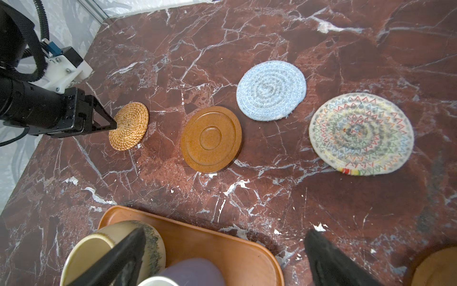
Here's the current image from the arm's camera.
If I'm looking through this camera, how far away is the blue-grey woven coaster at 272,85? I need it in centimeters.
26.3 centimeters

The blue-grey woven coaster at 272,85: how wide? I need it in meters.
0.109 meters

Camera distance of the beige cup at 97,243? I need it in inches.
7.6 inches

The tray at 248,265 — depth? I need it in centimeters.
20.3 centimeters

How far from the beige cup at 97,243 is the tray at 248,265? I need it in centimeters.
18.6 centimeters

